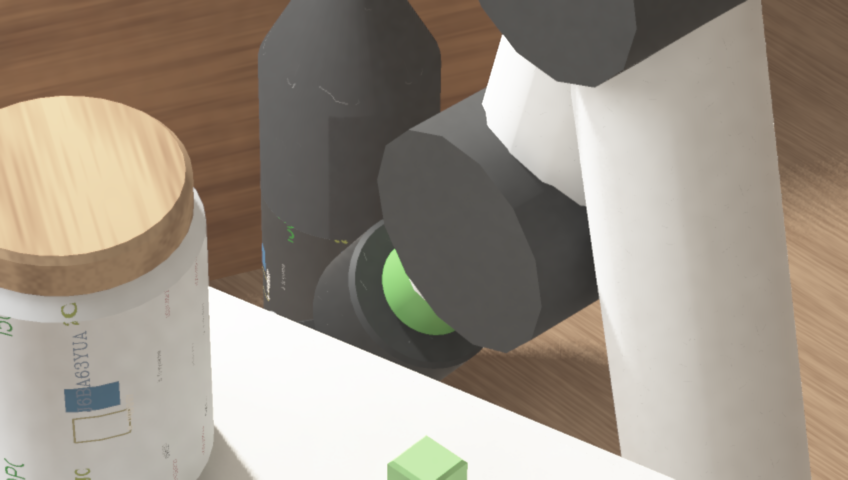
(1) What's the z-distance of the spot at column 223, row 146 from the camera? A rough figure will do.
Solution: The spot at column 223, row 146 sits 184 centimeters from the camera.
(2) Does the spot at column 16, row 267 fall at a range of less than 40 centimeters from the camera? (Y/N)
Solution: N
(3) Under 70 centimeters from the camera, the spot at column 707, row 63? (Y/N)
Solution: N
(4) What depth does the camera see the spot at column 616, row 7 at? A rough figure will do.
Solution: The camera sees the spot at column 616, row 7 at a depth of 113 centimeters.
(5) Depth of the spot at column 217, row 87 from the viewer? A rough figure will do.
Solution: The z-distance from the camera to the spot at column 217, row 87 is 182 centimeters.
(6) Estimate depth: the spot at column 496, row 467. A rough figure will do.
Solution: From where the picture was taken, the spot at column 496, row 467 is about 105 centimeters away.
(7) i need the depth for the spot at column 659, row 229
A rough figure will do.
Solution: The distance between the lens and the spot at column 659, row 229 is 120 centimeters.
(8) The spot at column 496, row 467 is how far from the spot at column 659, row 229? A rough figure will do.
Solution: The actual distance between the spot at column 659, row 229 and the spot at column 496, row 467 is close to 18 centimeters.
